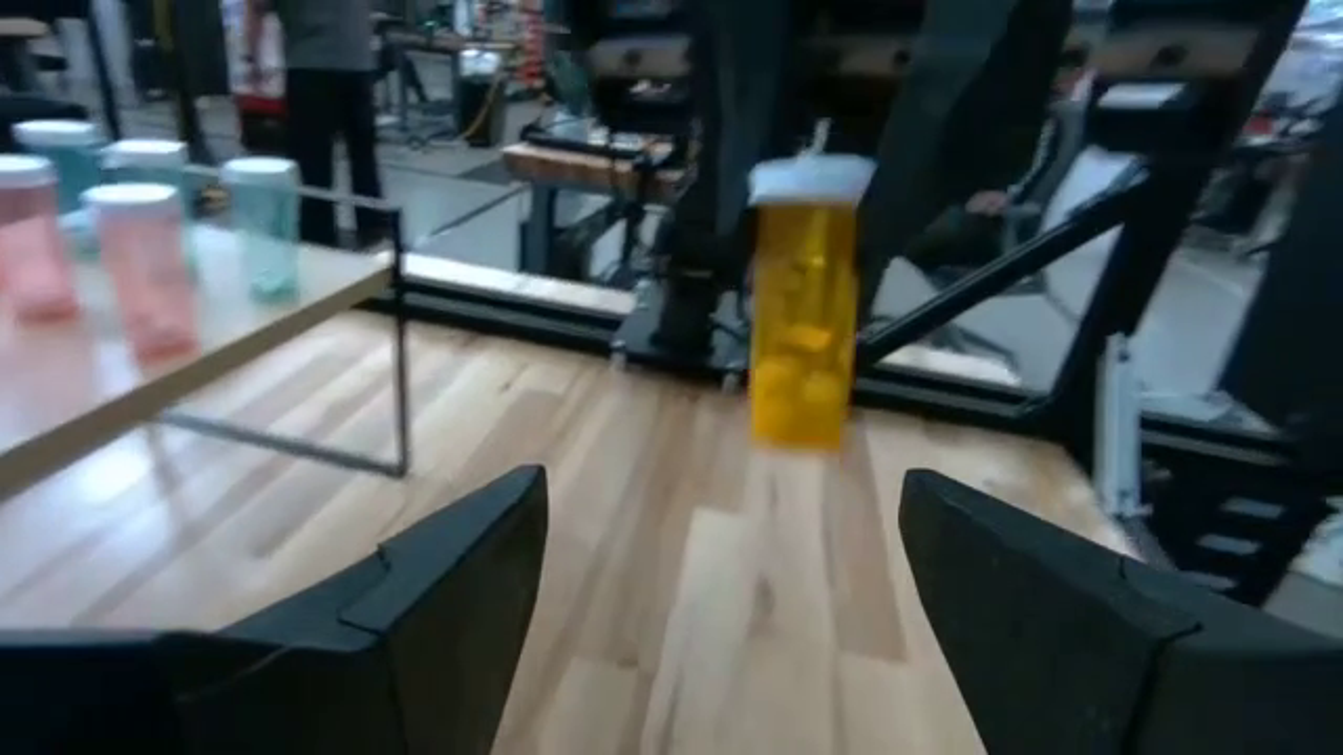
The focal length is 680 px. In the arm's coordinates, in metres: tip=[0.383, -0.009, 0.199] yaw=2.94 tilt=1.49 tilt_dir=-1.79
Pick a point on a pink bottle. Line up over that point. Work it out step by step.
Pink bottle: at (133, 208)
Spot straight below the gripper: below the picture
Offset right in the picture ≈ -0.202 m
Offset up in the picture ≈ 0.151 m
Picture right, in the arm's axes = (cos(yaw), sin(yaw)) = (cos(2.94), sin(2.94)) = (-0.980, 0.200)
Picture up, in the arm's axes = (-sin(yaw), cos(yaw)) = (-0.200, -0.980)
Move = offset right × picture right + offset up × picture up = -0.202 × (-0.980, 0.200) + 0.151 × (-0.200, -0.980) = (0.168, -0.188) m
Target = tip + move = (0.383, -0.009) + (0.168, -0.188) = (0.551, -0.197) m
Length of the move = √(0.168² + (-0.188)²) = 0.252 m
Lined up before moving (within 0.02 m)? 0.252 ≥ 0.02, so no
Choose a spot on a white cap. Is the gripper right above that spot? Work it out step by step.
White cap: at (68, 135)
Spot straight below the gripper: below the picture
Offset right in the picture ≈ -0.295 m
Offset up in the picture ≈ 0.242 m
Picture right, in the arm's axes = (cos(yaw), sin(yaw)) = (cos(2.94), sin(2.94)) = (-0.980, 0.200)
Picture up, in the arm's axes = (-sin(yaw), cos(yaw)) = (-0.200, -0.980)
Move = offset right × picture right + offset up × picture up = -0.295 × (-0.980, 0.200) + 0.242 × (-0.200, -0.980) = (0.241, -0.296) m
Target = tip + move = (0.383, -0.009) + (0.241, -0.296) = (0.624, -0.305) m
Length of the move = √(0.241² + (-0.296)²) = 0.382 m
Lined up (within 0.02 m)? 0.382 ≥ 0.02, so no
